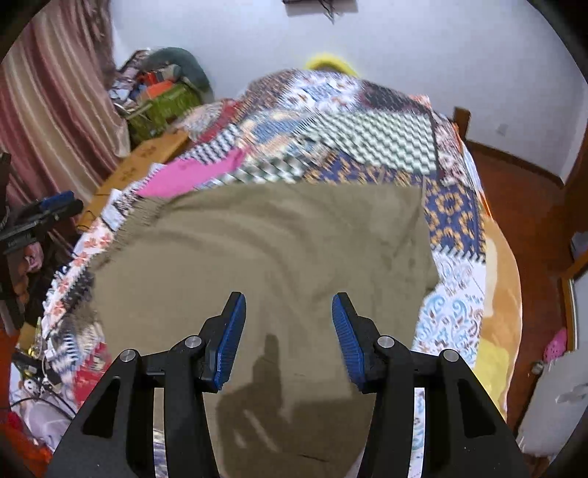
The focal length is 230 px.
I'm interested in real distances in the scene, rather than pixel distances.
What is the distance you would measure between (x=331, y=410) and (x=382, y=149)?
418 mm

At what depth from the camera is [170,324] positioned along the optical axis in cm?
17.5

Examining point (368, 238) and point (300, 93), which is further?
point (300, 93)

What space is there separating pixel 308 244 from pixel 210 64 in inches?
67.66

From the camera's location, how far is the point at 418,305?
18.5 cm

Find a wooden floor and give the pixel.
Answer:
[515,191]

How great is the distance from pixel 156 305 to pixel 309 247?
6.54 inches

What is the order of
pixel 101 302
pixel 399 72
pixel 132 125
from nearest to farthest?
1. pixel 101 302
2. pixel 399 72
3. pixel 132 125

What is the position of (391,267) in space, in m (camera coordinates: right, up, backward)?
(0.105, -0.023, -0.210)

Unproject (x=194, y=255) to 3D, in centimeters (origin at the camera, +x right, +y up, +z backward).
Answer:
(-9.7, -1.2, -22.6)

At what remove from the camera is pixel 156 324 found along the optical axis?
0.569 ft

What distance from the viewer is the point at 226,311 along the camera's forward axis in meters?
0.097

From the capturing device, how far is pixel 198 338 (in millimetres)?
76

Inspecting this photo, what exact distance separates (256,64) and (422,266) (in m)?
1.597

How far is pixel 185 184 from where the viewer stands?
42.4 centimetres

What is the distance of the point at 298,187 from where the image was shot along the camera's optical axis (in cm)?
28.5

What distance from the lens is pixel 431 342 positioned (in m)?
0.173

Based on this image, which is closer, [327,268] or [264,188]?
[327,268]
